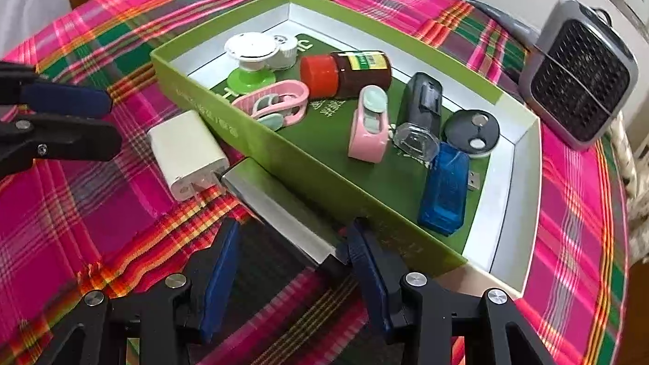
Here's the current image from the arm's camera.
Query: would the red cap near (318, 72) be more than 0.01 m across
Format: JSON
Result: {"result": true}
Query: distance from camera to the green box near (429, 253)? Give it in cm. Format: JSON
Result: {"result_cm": 10.3}
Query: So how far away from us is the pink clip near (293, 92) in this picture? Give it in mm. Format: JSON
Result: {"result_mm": 173}
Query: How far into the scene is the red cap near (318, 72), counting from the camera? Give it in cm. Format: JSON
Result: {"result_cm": 16.3}
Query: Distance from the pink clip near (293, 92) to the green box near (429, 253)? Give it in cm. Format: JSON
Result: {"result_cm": 11.9}
